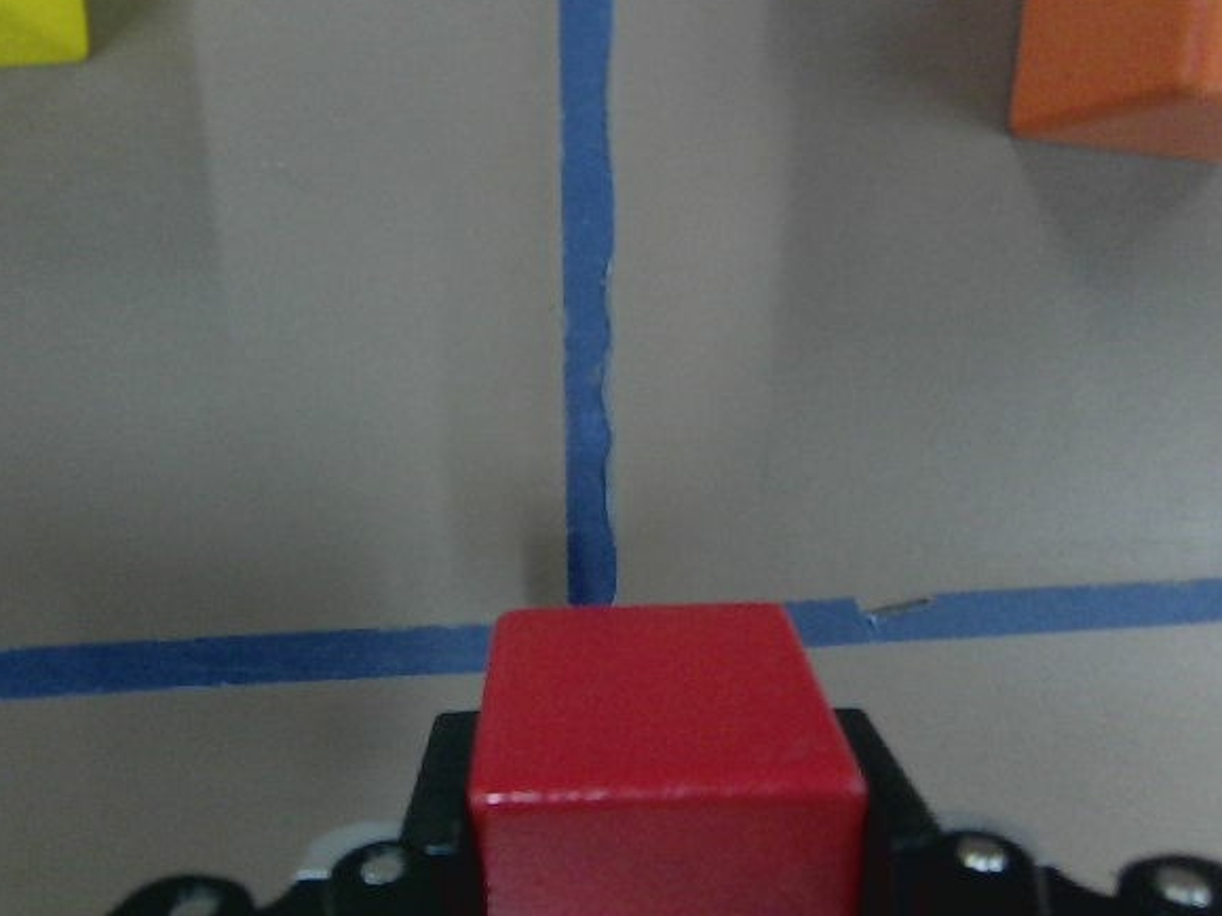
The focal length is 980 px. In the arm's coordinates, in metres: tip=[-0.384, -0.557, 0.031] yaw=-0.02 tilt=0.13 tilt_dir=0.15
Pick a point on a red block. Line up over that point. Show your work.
Red block: at (665, 769)
Going straight down, the gripper lands at: (647, 764)
Gap right in the image ≈ -0.003 m
Gap up in the image ≈ 0.013 m
Image right, in the arm's axes = (cos(yaw), sin(yaw)) = (cos(-0.02), sin(-0.02)) = (1.000, -0.020)
Image up, in the arm's axes = (-sin(yaw), cos(yaw)) = (0.020, 1.000)
Move = gap right × image right + gap up × image up = -0.003 × (1.000, -0.020) + 0.013 × (0.020, 1.000) = (-0.003, 0.013) m
Goal = tip + move = (-0.384, -0.557) + (-0.003, 0.013) = (-0.387, -0.544) m
Length of the move = √((-0.003)² + 0.013²) = 0.013 m
Lined up before the move (within 0.02 m)? 0.013 < 0.02, so yes
